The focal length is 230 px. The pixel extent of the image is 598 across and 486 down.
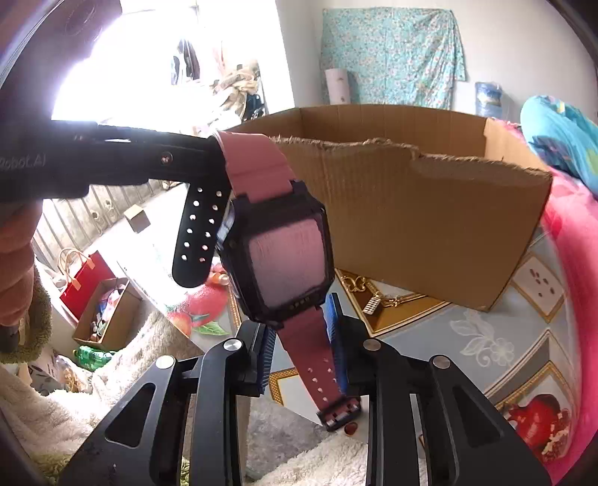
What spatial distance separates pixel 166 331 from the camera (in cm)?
26.4

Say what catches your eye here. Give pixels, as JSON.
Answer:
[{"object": "watch", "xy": [283, 254]}]

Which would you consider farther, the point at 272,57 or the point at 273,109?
the point at 273,109

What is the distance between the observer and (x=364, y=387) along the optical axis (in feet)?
0.222

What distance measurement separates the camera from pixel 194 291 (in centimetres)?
25.1

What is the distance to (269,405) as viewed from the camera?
14.4cm

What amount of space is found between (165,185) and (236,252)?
259.2 centimetres

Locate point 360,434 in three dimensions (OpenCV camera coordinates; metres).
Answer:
(0.037, 0.128, 0.112)

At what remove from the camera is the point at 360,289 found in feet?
0.710

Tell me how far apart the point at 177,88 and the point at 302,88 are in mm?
1433

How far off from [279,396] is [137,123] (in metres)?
2.593

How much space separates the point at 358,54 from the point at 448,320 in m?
2.252

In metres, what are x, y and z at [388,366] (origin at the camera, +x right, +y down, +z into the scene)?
(0.029, 0.042, 0.068)

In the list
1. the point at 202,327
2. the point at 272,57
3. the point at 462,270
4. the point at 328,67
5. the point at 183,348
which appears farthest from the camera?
the point at 328,67

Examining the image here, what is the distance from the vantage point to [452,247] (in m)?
0.144

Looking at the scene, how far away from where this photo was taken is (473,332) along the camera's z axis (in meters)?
0.153

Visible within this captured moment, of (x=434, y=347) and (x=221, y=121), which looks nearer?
(x=434, y=347)

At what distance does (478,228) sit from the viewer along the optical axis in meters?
0.122
